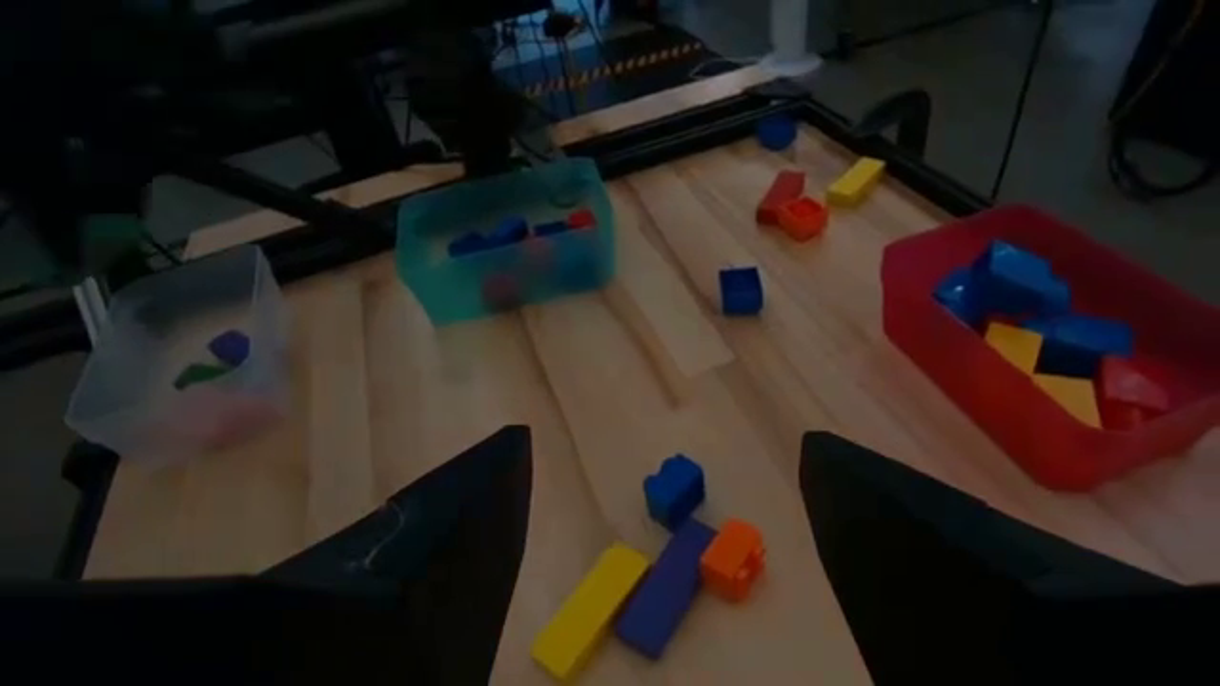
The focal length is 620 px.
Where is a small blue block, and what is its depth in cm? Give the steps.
Position in the image: (668, 591)
Opposite edges: (634, 646), (705, 527)
Size in the image = √((705 - 634)² + (646 - 527)²) = 139 px
Real size ≈ 7.4 cm
Depth = focal length × real size / size in the image = 620 × 7.4 / 139 = 33.0 cm
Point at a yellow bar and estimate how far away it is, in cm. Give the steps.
Position in the image: (565, 645)
Opposite edges: (572, 595), (609, 624)
Size in the image = √((609 - 572)² + (624 - 595)²) = 47 px
Real size ≈ 2.5 cm
Depth = focal length × real size / size in the image = 620 × 2.5 / 47 = 33.0 cm
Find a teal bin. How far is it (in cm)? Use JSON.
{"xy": [467, 286], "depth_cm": 51.8}
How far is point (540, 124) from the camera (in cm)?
74.9
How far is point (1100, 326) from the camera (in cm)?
38.7
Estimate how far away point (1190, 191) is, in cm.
182.4
